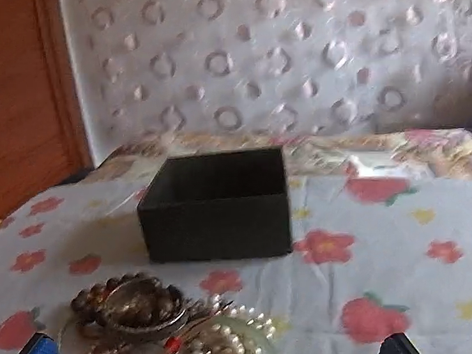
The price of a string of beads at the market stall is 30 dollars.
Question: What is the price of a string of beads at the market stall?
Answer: A string of beads costs 30 dollars.

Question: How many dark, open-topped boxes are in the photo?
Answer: Just one

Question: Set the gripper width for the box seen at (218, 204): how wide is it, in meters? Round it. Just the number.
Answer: 0.12

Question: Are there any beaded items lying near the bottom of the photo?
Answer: Yes, there are beaded items lying on the patterned cloth.

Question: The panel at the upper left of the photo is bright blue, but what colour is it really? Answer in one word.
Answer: Brown

